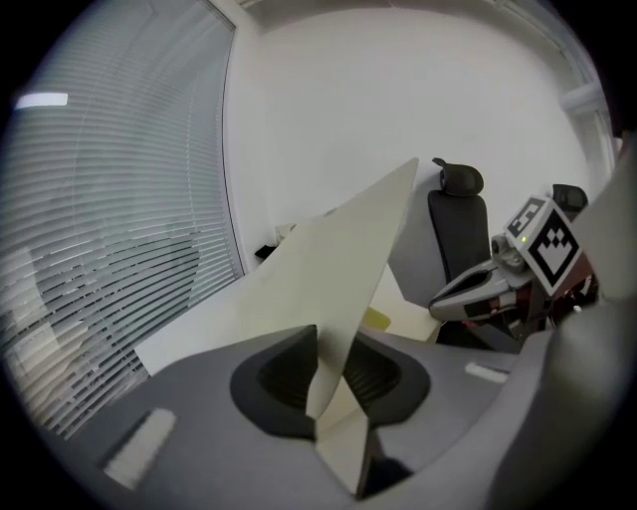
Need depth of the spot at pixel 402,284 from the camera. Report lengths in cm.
About 76.1 cm from the camera.
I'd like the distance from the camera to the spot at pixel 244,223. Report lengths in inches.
Somewhere near 24.6 in.
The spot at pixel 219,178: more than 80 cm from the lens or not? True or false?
False
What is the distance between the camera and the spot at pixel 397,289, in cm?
Roughly 35.4 cm from the viewpoint.
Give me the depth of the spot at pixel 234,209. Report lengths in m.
Its depth is about 0.572 m.
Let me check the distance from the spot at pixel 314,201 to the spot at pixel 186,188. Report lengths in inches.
Somewhere around 22.0 in.
